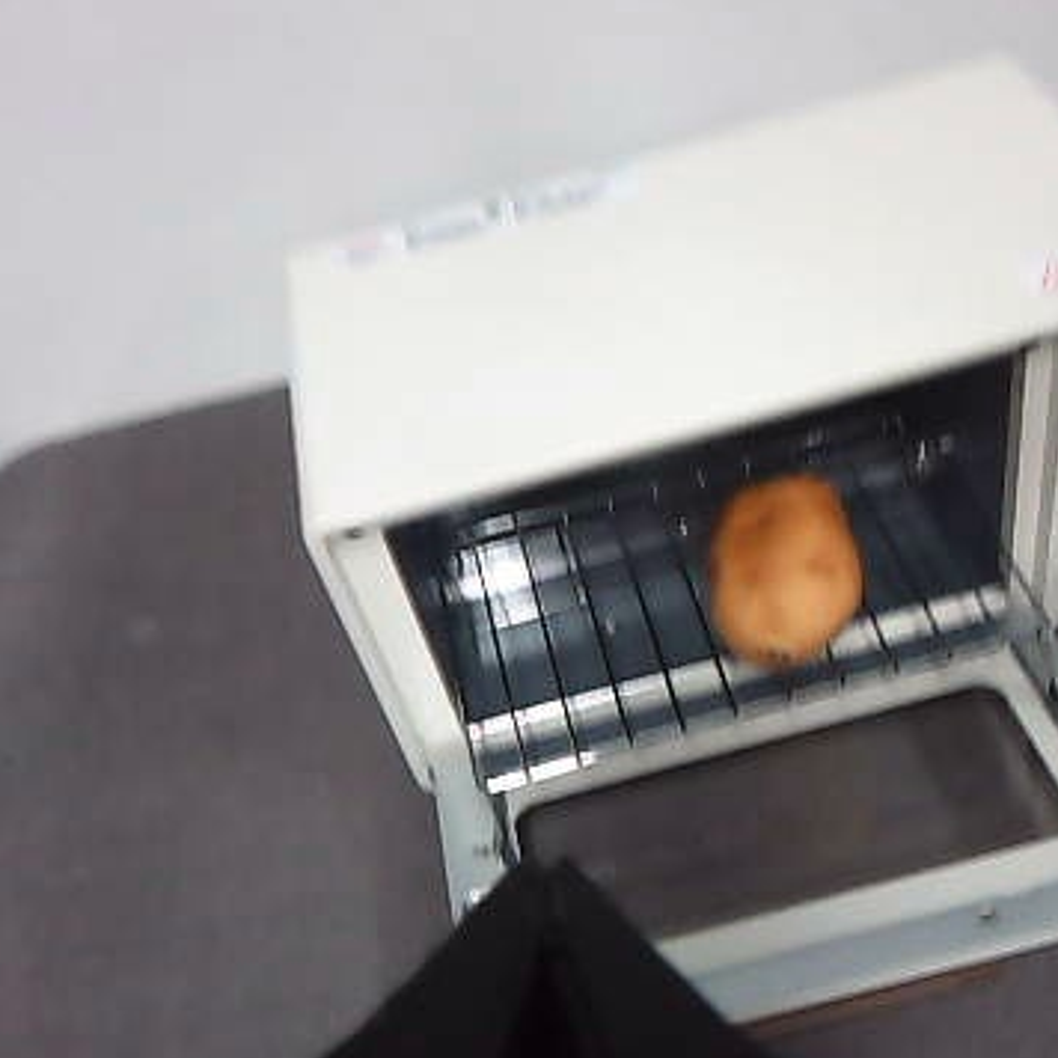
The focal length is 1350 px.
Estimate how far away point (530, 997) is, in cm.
10.6
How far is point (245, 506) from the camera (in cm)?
85.4
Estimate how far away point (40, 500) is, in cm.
90.2
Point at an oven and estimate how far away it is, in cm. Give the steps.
Pixel: (759, 257)
Edge pixels: (697, 143), (922, 978)
Span in pixels = √((922 - 697)² + (978 - 143)²) = 865 px
Actual span ≈ 37.7 cm
Distance from the camera = focal length × actual span / span in pixels = 1350 × 37.7 / 865 = 58.8 cm
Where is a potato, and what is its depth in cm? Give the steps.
Pixel: (786, 569)
Edge pixels: (779, 477), (792, 667)
Span in pixels = √((792 - 779)² + (667 - 477)²) = 190 px
Actual span ≈ 8.0 cm
Distance from the camera = focal length × actual span / span in pixels = 1350 × 8.0 / 190 = 56.8 cm
